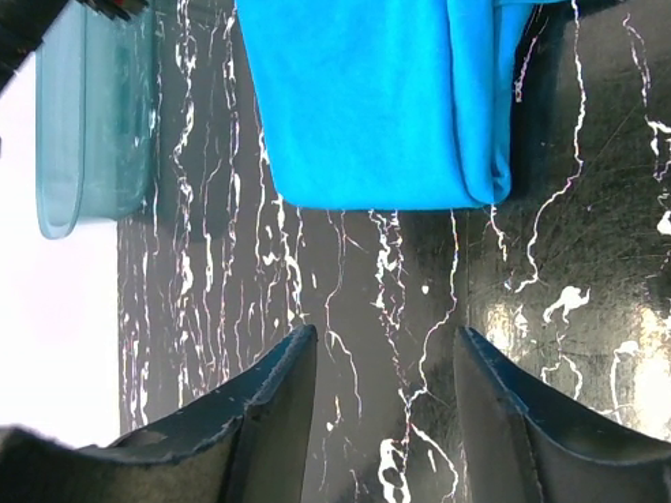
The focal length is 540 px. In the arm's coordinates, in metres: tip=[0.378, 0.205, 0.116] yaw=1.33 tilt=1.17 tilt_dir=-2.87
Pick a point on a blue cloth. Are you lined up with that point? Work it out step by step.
Blue cloth: pixel (382, 38)
Where the gripper would land if it went straight down: (575, 326)
Offset right in the picture ~ -0.063 m
Offset up in the picture ~ 0.129 m
Picture right, in the arm's axes = (cos(yaw), sin(yaw)) = (cos(1.33), sin(1.33)) = (0.238, 0.971)
Picture up, in the arm's axes = (-sin(yaw), cos(yaw)) = (-0.971, 0.238)
Move = offset right * picture right + offset up * picture up = -0.063 * (0.238, 0.971) + 0.129 * (-0.971, 0.238) = (-0.140, -0.030) m
New position = tip + move = (0.378, 0.205) + (-0.140, -0.030) = (0.238, 0.175) m
Length of the move = sqrt((-0.140)**2 + (-0.030)**2) = 0.143 m
Lined up (within 0.02 m)? 0.143 >= 0.02, so no
